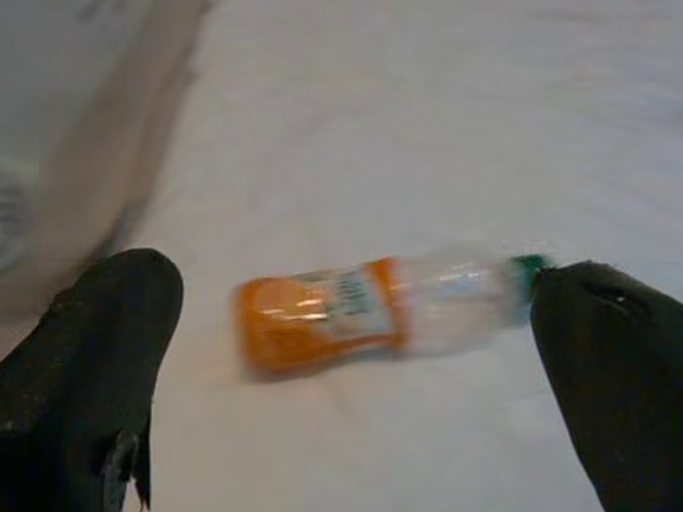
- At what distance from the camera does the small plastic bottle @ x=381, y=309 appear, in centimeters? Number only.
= 31.9
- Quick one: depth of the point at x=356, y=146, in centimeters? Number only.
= 51.9
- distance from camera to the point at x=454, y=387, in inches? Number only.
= 13.1
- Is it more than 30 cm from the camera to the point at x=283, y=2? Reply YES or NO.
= YES
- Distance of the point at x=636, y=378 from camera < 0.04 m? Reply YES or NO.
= NO
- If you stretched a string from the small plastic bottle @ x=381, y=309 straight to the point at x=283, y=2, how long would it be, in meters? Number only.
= 0.656
